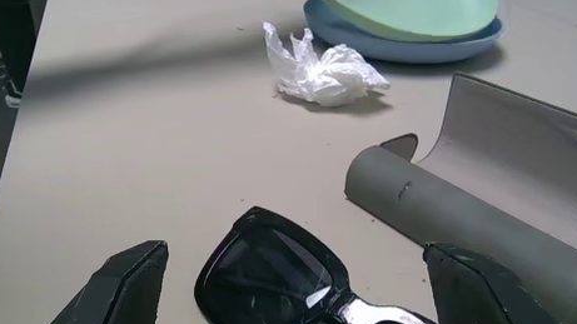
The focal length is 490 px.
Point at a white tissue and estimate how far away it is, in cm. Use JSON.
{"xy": [339, 78], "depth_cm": 33.9}
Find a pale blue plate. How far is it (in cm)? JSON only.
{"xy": [324, 21], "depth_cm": 44.0}
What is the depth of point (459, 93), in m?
0.28
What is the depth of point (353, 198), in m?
0.26
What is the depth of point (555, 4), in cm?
63.0
